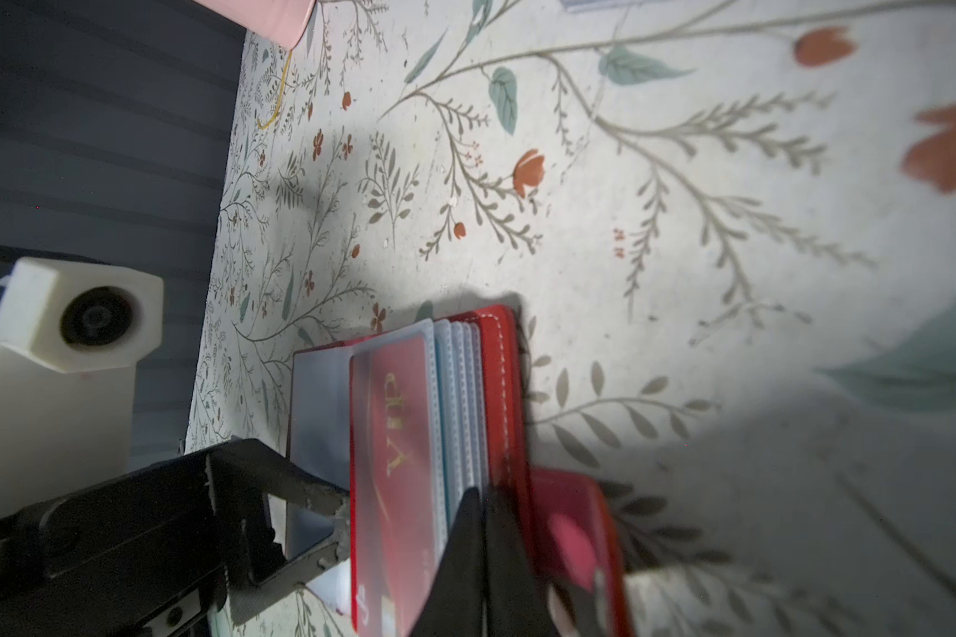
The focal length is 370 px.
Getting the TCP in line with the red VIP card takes 2.6 cm to the left and 0.0 cm up.
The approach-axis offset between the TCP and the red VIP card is 0.7 cm.
